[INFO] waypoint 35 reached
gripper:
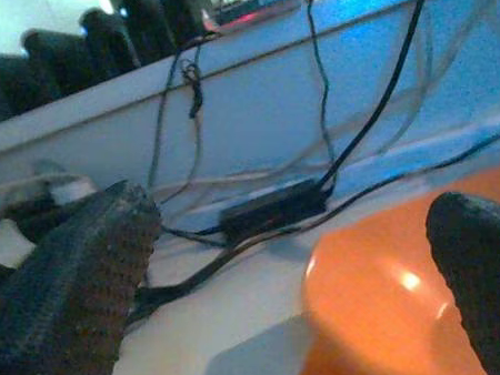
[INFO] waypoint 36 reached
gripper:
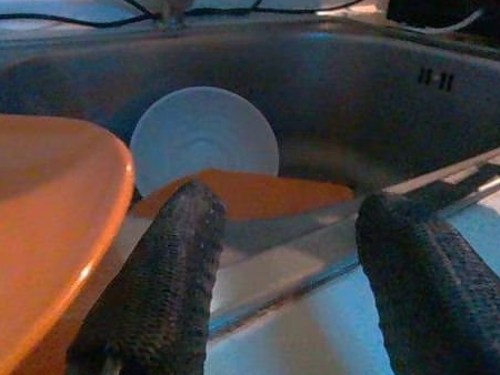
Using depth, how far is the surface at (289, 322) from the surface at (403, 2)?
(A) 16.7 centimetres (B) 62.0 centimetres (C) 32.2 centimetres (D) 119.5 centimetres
(B) 62.0 centimetres

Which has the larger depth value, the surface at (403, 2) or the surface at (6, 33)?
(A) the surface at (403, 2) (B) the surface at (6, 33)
(A) the surface at (403, 2)

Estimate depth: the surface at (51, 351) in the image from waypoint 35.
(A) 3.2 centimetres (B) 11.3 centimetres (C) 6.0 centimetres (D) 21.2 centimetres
(C) 6.0 centimetres

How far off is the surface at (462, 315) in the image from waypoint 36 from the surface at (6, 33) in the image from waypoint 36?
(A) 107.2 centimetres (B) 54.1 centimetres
(B) 54.1 centimetres

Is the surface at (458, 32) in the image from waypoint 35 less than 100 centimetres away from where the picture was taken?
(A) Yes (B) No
(A) Yes

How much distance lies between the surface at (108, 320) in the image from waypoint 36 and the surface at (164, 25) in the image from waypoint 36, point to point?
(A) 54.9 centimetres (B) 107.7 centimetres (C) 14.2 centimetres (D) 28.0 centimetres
(A) 54.9 centimetres

